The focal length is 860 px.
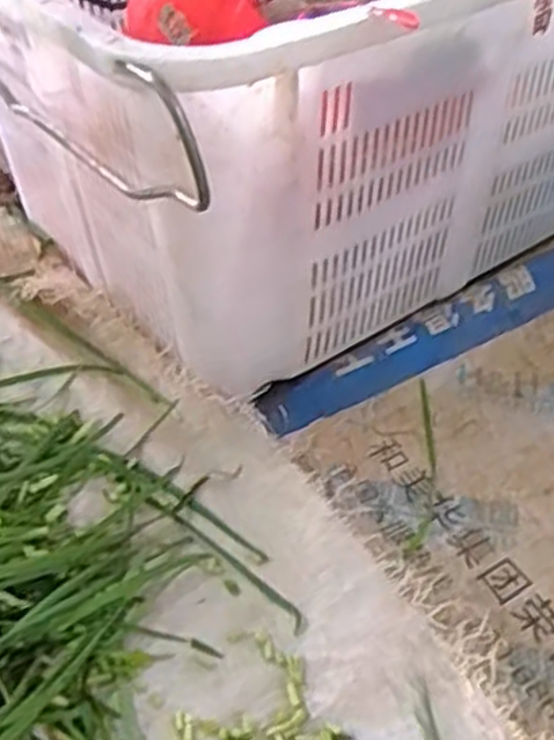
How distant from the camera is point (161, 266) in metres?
0.67

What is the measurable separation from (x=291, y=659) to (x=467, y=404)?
289 millimetres

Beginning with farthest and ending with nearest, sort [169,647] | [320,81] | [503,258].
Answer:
[503,258], [169,647], [320,81]

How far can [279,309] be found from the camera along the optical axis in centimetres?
71.4

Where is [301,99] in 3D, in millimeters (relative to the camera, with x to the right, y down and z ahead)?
(16, -180, 556)

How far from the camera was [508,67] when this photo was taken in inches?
26.83

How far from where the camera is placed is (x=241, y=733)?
580 millimetres

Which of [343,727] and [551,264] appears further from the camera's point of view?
[551,264]

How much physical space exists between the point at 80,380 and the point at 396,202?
1.054 ft

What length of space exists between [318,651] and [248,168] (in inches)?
13.27

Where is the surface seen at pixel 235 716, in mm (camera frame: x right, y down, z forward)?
(-27, 226, 589)

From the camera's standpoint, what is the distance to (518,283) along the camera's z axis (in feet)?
2.86

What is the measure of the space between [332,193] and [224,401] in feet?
0.64

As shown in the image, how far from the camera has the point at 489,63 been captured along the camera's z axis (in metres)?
0.66

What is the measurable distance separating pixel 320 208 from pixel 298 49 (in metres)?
0.16

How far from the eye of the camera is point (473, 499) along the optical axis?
0.71 meters

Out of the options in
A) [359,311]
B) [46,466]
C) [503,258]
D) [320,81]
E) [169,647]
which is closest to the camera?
[320,81]

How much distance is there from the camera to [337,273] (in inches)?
28.26

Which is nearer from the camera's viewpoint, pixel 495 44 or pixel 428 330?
pixel 495 44

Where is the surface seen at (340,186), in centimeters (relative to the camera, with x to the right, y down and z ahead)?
(4.9, -14.2, 64.9)

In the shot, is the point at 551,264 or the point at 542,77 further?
the point at 551,264

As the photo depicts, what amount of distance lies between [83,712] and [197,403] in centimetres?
25.2

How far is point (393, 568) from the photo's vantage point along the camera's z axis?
2.085ft
